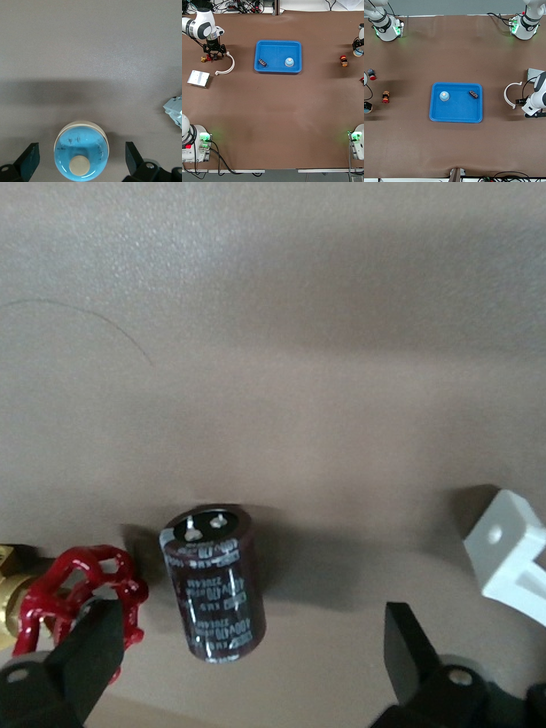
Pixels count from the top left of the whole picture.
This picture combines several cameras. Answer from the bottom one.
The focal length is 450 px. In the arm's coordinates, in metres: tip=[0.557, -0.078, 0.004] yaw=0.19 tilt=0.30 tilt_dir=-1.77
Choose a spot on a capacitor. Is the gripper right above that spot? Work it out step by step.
Capacitor: pixel (212, 581)
Going straight down, the gripper lands at: (253, 625)
Offset right in the image: about -0.008 m
Offset up in the image: about 0.032 m
Image right, in the arm's axes = (cos(yaw), sin(yaw)) = (cos(0.19), sin(0.19)) = (0.982, 0.189)
Image up, in the arm's axes = (-sin(yaw), cos(yaw)) = (-0.189, 0.982)
Move = offset right * image right + offset up * image up = -0.008 * (0.982, 0.189) + 0.032 * (-0.189, 0.982) = (-0.014, 0.030) m
New position = tip + move = (0.557, -0.078) + (-0.014, 0.030) = (0.543, -0.048) m
Length of the move = sqrt((-0.014)^2 + 0.030^2) = 0.033 m
Lined up (within 0.02 m)? 0.033 >= 0.02, so no
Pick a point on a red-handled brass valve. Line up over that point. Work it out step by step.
Red-handled brass valve: pixel (43, 597)
Going straight down, the gripper lands at: (253, 625)
Offset right in the image: about -0.058 m
Offset up in the image: about 0.031 m
Image right, in the arm's axes = (cos(yaw), sin(yaw)) = (cos(0.19), sin(0.19)) = (0.982, 0.189)
Image up, in the arm's axes = (-sin(yaw), cos(yaw)) = (-0.189, 0.982)
Move = offset right * image right + offset up * image up = -0.058 * (0.982, 0.189) + 0.031 * (-0.189, 0.982) = (-0.063, 0.019) m
New position = tip + move = (0.557, -0.078) + (-0.063, 0.019) = (0.494, -0.059) m
Length of the move = sqrt((-0.063)^2 + 0.019^2) = 0.066 m
Already lined up (within 0.02 m)? 0.066 >= 0.02, so no
